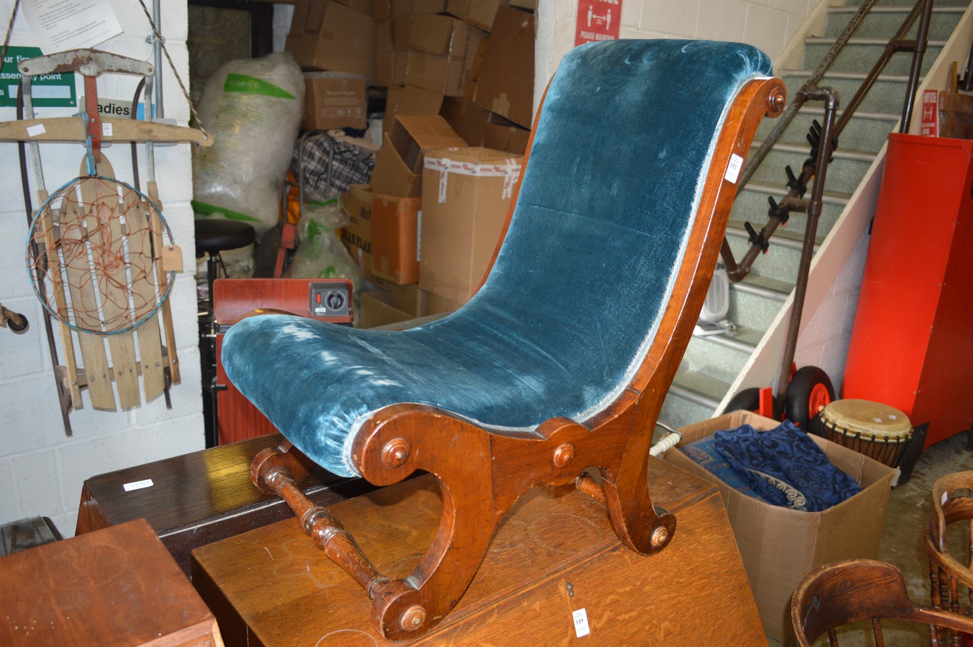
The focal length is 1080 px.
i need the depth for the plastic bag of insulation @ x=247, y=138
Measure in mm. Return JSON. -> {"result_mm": 3996}
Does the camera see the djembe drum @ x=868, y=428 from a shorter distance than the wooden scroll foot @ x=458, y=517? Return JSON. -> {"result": false}
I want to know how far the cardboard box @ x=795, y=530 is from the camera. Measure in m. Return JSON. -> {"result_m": 2.573}
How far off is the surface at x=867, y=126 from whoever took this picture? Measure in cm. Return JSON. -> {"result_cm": 392.4}
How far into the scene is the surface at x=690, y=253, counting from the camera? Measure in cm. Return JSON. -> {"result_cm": 195.8}
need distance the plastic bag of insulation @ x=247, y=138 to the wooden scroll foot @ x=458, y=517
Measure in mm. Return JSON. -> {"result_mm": 2558}
